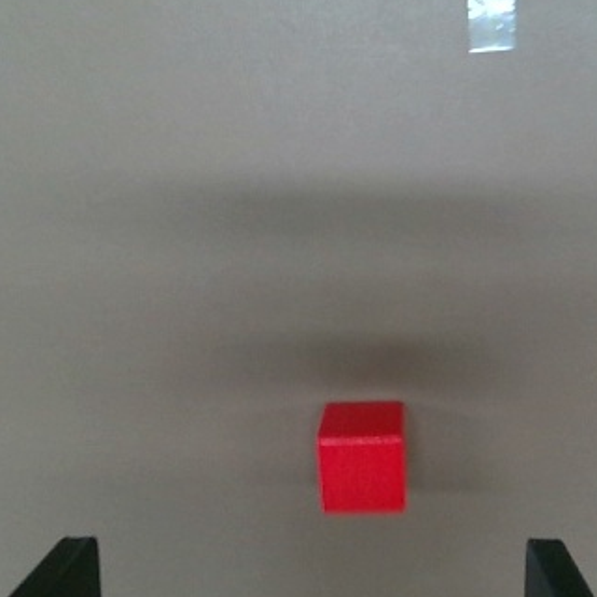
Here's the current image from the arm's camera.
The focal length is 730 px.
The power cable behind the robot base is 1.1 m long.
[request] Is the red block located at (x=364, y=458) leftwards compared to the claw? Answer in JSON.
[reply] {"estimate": false}
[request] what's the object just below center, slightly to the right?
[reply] a red cube
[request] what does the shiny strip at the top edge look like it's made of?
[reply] clear tape or plastic
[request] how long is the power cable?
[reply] 1.1 m
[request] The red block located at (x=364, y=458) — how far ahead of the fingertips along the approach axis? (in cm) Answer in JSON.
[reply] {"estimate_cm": 23.6}
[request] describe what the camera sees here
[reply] A red cube sits on a plain grey surface between two dark gripper fingertips at the bottom corners, with a small shiny strip near the top right.
